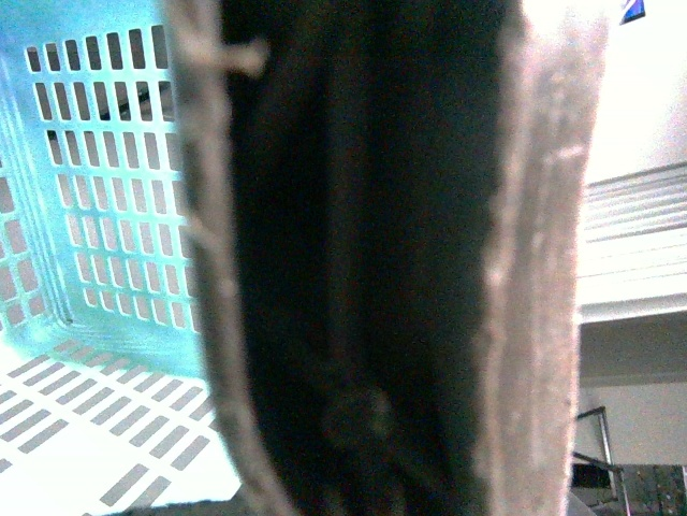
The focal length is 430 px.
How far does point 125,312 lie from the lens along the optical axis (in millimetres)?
305

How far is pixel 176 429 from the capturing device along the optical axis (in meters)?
0.242

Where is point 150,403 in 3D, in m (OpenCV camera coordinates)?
(-0.119, 0.086, 0.263)

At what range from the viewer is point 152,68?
244mm

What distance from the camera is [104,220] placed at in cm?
28.9

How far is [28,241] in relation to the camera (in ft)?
0.972

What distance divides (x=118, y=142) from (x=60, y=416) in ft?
0.557

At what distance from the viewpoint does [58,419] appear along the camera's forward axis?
248mm

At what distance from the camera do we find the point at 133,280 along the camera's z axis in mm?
296

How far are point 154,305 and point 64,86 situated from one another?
0.149m

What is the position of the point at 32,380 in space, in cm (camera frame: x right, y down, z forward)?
(-20.4, 7.6, 27.9)

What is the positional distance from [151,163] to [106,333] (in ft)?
0.430

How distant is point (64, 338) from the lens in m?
0.312

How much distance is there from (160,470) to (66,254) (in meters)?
0.177

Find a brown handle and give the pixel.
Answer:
(364, 215)
